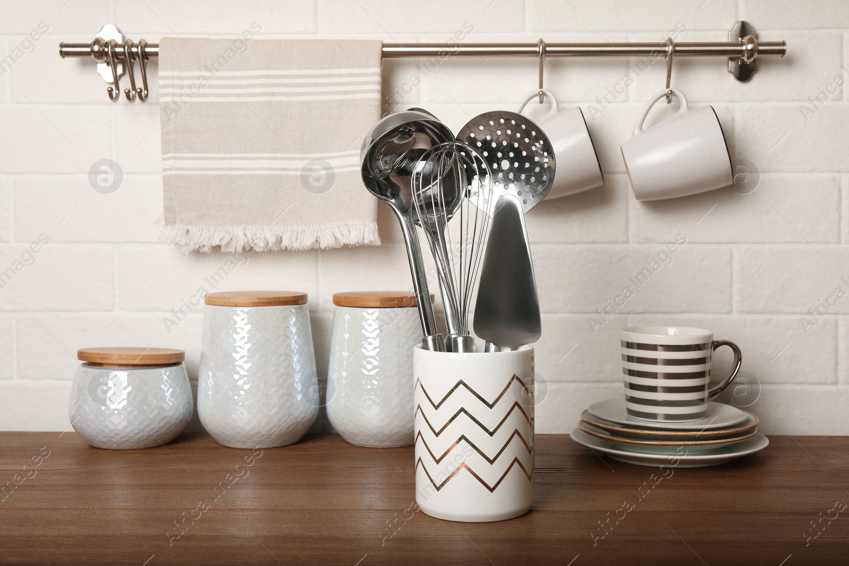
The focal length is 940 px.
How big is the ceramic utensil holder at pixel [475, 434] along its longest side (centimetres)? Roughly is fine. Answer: About 15 cm
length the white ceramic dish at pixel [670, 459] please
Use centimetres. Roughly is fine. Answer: About 21 cm
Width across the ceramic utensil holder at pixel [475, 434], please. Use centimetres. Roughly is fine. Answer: About 11 cm
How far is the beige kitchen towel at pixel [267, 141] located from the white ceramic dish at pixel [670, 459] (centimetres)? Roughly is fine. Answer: About 58 cm
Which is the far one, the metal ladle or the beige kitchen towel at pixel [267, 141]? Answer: The beige kitchen towel
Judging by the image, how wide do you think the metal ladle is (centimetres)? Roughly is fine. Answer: About 10 cm
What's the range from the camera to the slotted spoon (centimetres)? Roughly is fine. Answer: About 88 cm
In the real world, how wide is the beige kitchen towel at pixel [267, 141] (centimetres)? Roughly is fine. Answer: About 28 cm
